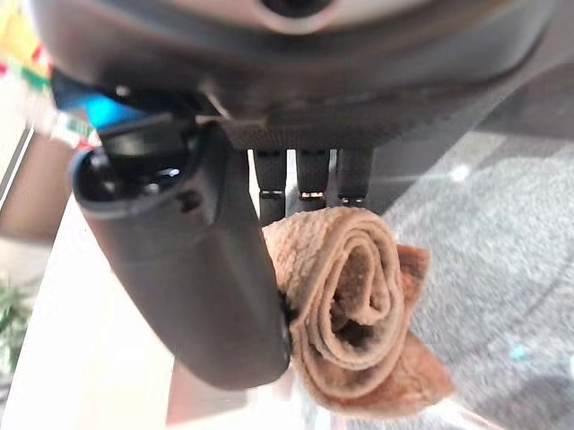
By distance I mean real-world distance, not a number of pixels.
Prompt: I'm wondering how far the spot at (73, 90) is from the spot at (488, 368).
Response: 18.5 centimetres.

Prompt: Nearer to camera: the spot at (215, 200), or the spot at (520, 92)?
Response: The spot at (215, 200).

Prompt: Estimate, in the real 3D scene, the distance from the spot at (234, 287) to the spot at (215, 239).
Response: 1.6 centimetres.

